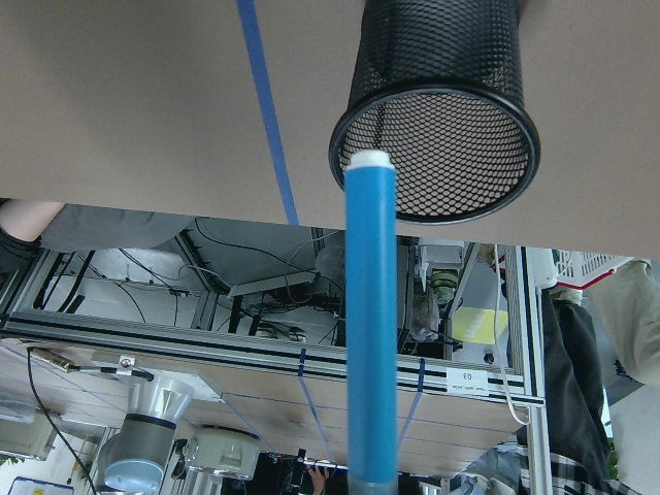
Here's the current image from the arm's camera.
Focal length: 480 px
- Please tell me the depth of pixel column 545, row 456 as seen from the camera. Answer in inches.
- Roughly 39 inches.
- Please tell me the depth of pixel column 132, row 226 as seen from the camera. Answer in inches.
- Roughly 42 inches.
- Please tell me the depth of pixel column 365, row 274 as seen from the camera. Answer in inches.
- Roughly 5 inches.
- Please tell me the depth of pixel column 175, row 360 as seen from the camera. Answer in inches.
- Roughly 43 inches.
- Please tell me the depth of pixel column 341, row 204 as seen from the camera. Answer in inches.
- Roughly 17 inches.
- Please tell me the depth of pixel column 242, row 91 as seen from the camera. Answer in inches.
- Roughly 13 inches.
